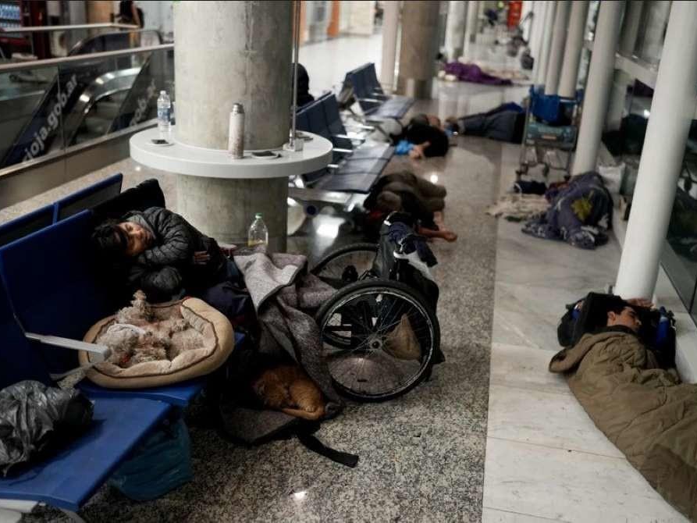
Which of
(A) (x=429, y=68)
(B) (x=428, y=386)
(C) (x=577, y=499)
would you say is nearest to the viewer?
(C) (x=577, y=499)

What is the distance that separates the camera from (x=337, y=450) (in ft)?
10.5

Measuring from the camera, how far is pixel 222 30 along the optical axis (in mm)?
4039

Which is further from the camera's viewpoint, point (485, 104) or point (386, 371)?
point (485, 104)

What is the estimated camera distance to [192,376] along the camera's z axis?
111 inches

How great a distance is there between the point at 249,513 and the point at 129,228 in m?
1.34

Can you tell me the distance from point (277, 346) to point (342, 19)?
34324 millimetres

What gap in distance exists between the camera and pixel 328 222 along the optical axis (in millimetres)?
6371

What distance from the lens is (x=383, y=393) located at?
3562mm

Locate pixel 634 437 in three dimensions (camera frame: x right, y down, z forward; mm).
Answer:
(1299, 800, 3247)

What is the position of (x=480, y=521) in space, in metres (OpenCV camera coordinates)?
(0.52, 1.02, 2.81)

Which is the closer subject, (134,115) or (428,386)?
(428,386)

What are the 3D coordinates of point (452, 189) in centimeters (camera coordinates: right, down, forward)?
(115, -80, 795)

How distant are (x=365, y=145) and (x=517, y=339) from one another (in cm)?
367

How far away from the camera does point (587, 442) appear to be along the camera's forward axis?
3.39 m

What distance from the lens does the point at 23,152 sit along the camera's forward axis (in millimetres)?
6878

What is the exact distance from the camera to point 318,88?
1541 cm

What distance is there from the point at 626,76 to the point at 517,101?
6.75m

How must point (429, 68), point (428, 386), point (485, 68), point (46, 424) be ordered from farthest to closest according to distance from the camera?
1. point (485, 68)
2. point (429, 68)
3. point (428, 386)
4. point (46, 424)

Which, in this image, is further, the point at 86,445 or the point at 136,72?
the point at 136,72

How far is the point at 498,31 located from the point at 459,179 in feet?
125

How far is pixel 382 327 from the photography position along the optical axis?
3.50m

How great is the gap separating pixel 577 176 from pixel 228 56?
4.20m
